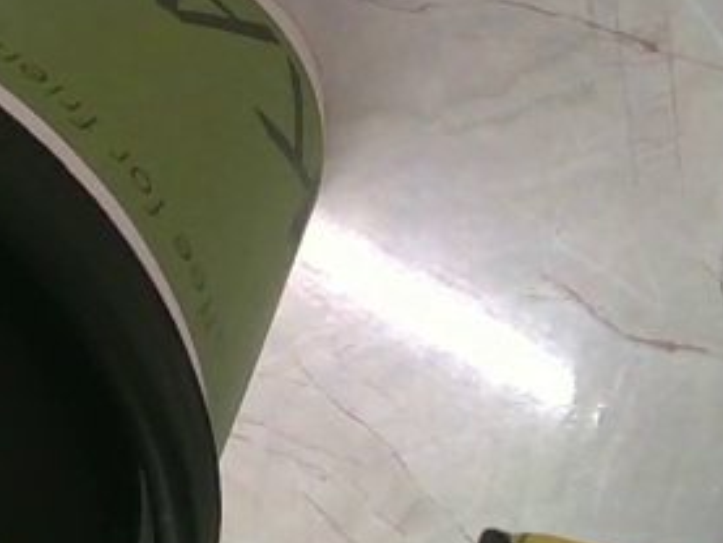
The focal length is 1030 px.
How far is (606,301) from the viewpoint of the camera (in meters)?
0.191

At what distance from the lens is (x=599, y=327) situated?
19.4cm

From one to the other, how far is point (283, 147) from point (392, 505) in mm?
103

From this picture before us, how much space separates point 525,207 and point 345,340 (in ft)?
0.147

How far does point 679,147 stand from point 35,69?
116 mm

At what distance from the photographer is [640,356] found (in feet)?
0.640

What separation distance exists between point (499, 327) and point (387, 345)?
2.2 cm

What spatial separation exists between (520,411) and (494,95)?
63mm

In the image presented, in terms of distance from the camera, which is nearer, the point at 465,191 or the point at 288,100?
the point at 288,100

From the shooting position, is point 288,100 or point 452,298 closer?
point 288,100

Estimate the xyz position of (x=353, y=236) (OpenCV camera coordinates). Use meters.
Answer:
(-0.002, -0.007, 0.196)

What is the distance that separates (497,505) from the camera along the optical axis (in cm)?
21.7

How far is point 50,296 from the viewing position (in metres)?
0.082

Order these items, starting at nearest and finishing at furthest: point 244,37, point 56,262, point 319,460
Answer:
point 56,262 → point 244,37 → point 319,460

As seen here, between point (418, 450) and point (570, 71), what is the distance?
8.3 cm

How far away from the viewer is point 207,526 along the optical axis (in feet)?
0.300

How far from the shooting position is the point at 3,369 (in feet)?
0.259

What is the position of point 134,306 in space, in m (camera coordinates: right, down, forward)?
(-0.019, 0.003, 0.083)

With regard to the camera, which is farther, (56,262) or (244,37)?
(244,37)

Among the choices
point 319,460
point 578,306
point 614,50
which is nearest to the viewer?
point 614,50

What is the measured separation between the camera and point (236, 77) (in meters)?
0.137

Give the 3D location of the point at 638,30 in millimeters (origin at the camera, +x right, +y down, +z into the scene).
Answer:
(43, -38, 169)

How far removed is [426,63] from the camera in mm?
178
